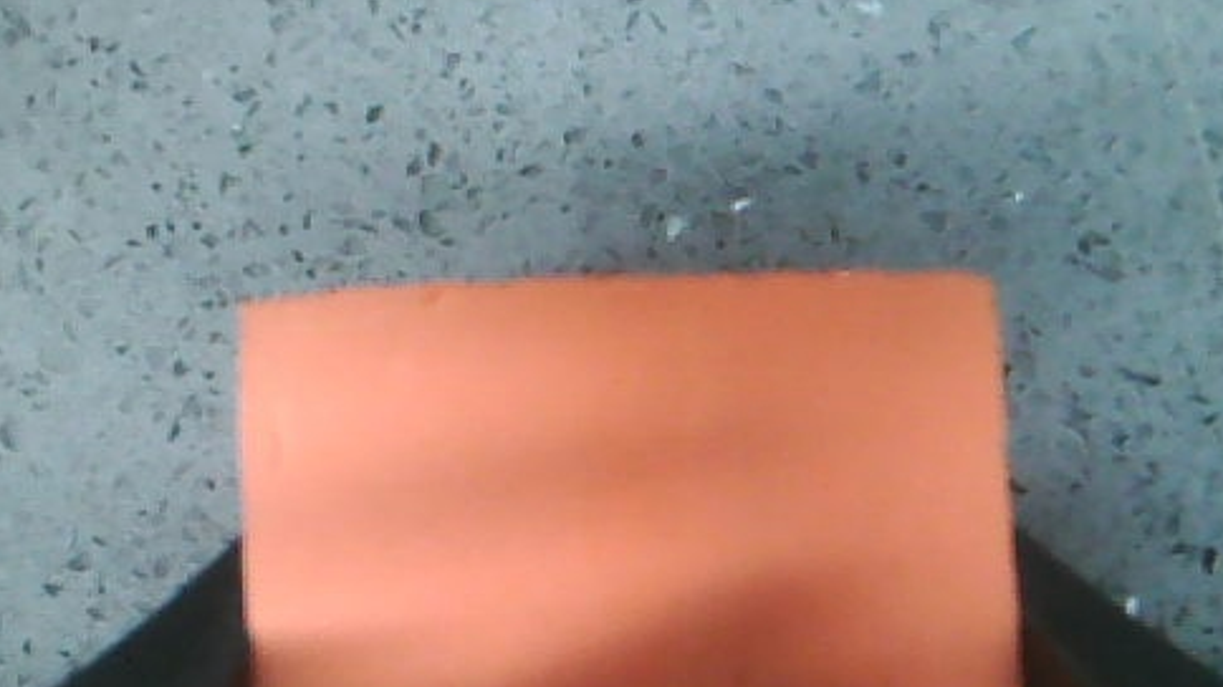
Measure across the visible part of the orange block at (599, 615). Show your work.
Physical size ≈ 5.6 cm
Endpoints: (248, 615), (1017, 615)
Size in pixels = 1017 - 248 = 769 px
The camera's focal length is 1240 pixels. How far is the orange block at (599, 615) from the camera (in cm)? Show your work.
Distance = focal length * physical size / size in pixels = 1240 * 5.6 / 769 = 9.0 cm
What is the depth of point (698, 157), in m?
0.164
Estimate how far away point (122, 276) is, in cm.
15.8
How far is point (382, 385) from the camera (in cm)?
9.2
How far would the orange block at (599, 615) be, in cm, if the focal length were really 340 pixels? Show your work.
Distance = focal length * physical size / size in pixels = 340 * 5.6 / 769 = 2.5 cm
